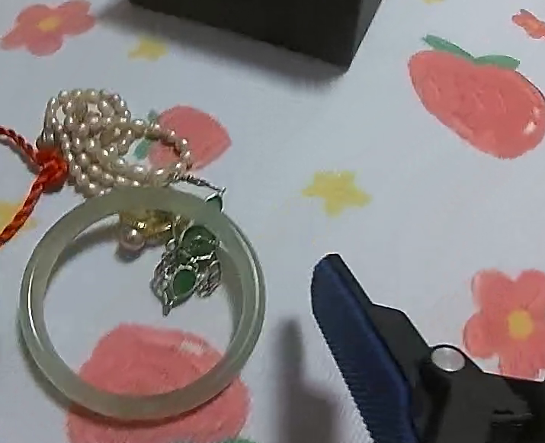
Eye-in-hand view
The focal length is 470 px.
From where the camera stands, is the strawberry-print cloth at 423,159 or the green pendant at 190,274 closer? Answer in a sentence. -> Between the strawberry-print cloth at 423,159 and the green pendant at 190,274, the one closer to the camera is the green pendant.
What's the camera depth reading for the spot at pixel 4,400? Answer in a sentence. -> Along the camera's viewing axis, the spot at pixel 4,400 is 114 mm out.
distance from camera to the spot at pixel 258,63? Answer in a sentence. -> Judging by eye, the spot at pixel 258,63 is 206 mm from the camera.
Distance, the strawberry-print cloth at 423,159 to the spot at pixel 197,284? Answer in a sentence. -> From the strawberry-print cloth at 423,159 to the spot at pixel 197,284 it is 101 mm.
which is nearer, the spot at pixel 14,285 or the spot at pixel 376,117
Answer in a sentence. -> Checking the spot at pixel 14,285 against the spot at pixel 376,117, the one with less depth is the spot at pixel 14,285.
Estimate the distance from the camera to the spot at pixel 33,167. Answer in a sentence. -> From where the picture was taken, the spot at pixel 33,167 is about 162 mm away.
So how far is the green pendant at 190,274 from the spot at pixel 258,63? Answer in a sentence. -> Going straight from the green pendant at 190,274 to the spot at pixel 258,63 covers 110 mm.
